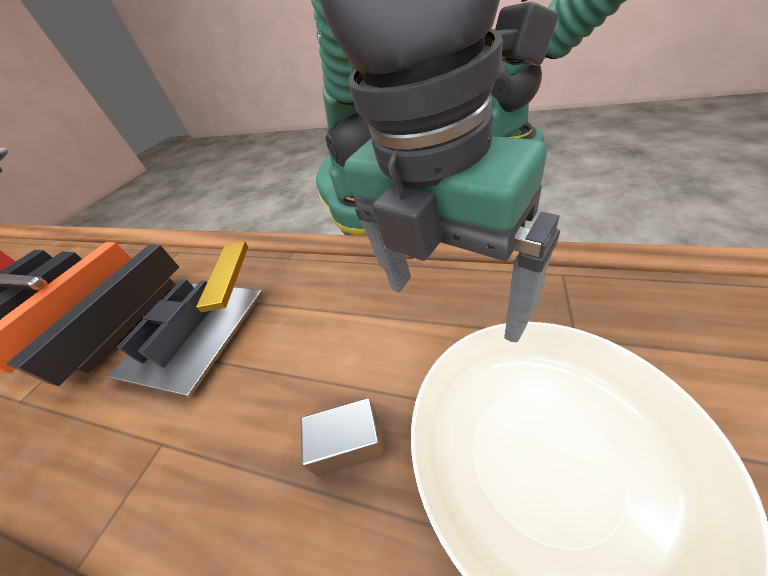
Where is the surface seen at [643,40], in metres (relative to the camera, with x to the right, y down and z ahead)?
(2.310, -2.204, 2.631)

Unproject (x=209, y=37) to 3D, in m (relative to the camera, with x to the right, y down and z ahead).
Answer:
(-2.047, -2.938, 3.465)

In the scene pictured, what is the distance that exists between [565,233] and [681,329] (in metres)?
1.638

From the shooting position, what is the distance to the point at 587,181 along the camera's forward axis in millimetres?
2140

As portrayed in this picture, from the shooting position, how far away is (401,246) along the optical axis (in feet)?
0.583

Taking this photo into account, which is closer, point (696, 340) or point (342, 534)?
point (342, 534)

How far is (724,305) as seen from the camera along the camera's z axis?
1.291 ft

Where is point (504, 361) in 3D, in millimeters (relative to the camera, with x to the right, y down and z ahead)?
(147, 90, 362)

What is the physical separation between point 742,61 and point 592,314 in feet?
13.432

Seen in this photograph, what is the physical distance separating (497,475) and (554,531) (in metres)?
0.058

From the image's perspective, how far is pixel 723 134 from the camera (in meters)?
2.297

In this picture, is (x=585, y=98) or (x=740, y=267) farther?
(x=585, y=98)

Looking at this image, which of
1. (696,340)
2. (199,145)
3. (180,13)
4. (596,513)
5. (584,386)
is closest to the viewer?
(596,513)

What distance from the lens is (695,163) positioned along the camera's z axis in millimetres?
2090

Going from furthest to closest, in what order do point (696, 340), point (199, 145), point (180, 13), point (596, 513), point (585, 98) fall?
1. point (199, 145)
2. point (180, 13)
3. point (585, 98)
4. point (696, 340)
5. point (596, 513)

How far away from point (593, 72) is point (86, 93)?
206.34 inches

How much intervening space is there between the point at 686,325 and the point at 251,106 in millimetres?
4842

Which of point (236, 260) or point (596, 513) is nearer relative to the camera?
point (596, 513)

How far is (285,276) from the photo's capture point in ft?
1.881

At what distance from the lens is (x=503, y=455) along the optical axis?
0.308 metres

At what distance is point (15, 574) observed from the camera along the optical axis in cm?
30.8

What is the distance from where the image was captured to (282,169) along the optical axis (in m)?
3.153

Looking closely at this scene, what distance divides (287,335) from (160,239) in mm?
512
